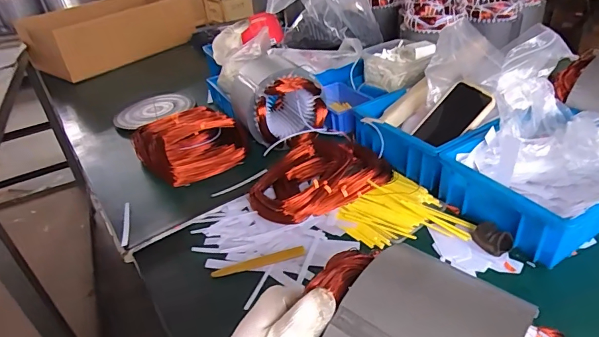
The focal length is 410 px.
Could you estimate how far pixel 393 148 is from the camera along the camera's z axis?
0.695 metres

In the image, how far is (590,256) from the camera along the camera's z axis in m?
0.526

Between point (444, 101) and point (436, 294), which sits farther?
point (444, 101)

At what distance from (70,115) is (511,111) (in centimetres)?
114.6

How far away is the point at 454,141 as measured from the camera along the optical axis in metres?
0.623

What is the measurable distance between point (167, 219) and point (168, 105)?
0.466m

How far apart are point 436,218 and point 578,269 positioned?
18.0 cm

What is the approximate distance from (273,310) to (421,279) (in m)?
0.107

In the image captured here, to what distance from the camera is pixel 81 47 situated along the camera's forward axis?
1235 mm

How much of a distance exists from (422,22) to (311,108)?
1.244 ft

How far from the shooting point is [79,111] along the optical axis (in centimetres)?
130.6

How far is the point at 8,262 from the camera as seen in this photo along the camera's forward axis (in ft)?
2.478

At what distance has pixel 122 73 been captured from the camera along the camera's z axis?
136.1cm

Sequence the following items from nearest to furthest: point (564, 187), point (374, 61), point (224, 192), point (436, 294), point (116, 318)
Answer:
point (436, 294) → point (564, 187) → point (224, 192) → point (374, 61) → point (116, 318)

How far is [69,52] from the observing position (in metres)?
1.236

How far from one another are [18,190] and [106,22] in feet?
4.871

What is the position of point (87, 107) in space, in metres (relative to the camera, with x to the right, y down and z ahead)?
(-0.690, -0.197, 1.321)

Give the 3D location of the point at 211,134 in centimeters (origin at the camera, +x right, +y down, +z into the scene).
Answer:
(-17.6, -6.8, 80.8)

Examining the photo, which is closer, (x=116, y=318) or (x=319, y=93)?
(x=319, y=93)

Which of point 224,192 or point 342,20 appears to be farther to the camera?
point 342,20

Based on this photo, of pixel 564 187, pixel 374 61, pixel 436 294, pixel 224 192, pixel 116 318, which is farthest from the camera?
pixel 116 318

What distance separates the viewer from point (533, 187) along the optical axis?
555mm

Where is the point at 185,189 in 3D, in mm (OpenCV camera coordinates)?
(-202, 37, 725)
